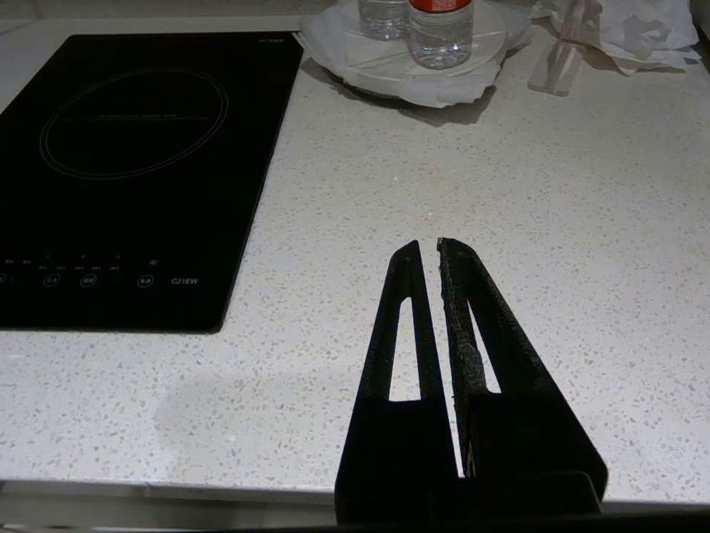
Comparing the spot at pixel <70, 57> and the spot at pixel <211, 428>, the smaller distance from the camera belongs to the spot at pixel <211, 428>.
From the lens, the spot at pixel <646, 283> is about 13in away.
The distance from the camera to the spot at pixel <287, 374> is 13in.
